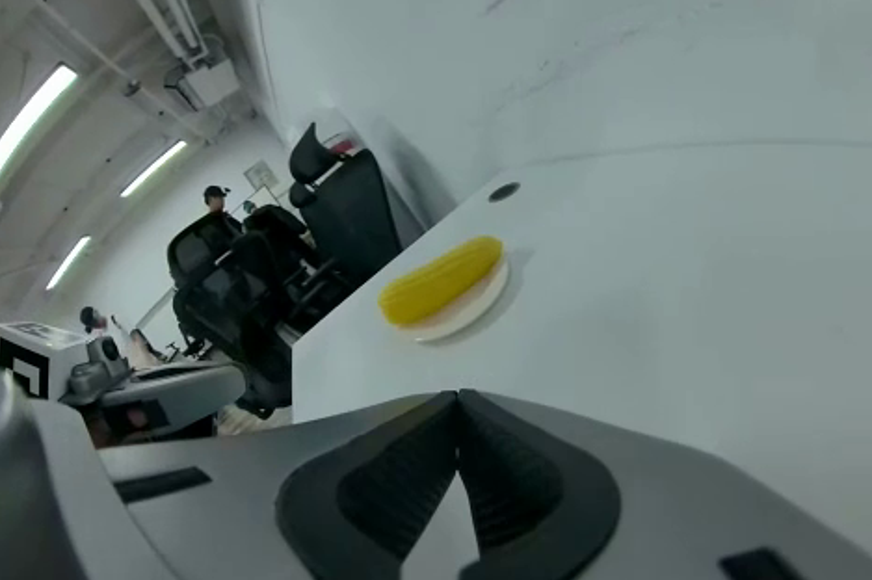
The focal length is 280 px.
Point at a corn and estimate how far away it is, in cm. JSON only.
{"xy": [428, 287], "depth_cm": 32.5}
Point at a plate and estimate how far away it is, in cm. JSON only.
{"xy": [478, 302], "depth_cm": 30.9}
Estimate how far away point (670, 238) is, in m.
0.23
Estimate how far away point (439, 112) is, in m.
0.76
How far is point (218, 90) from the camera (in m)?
2.68
